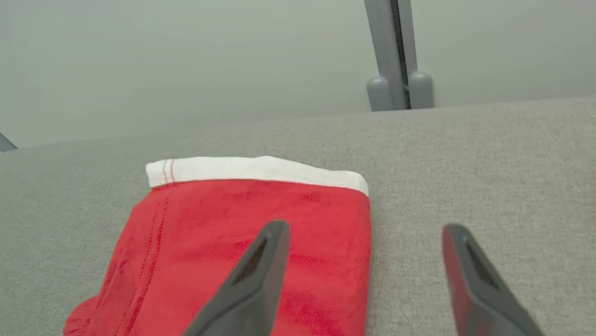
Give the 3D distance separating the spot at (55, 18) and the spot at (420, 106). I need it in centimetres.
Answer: That's roughly 65.1 centimeters.
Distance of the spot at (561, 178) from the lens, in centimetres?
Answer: It's 24.9 centimeters away.
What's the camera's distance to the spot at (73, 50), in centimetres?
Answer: It's 82.1 centimeters away.
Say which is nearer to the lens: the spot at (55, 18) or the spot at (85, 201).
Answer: The spot at (85, 201) is nearer.
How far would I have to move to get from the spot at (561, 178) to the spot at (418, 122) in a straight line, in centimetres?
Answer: Roughly 14.3 centimeters.
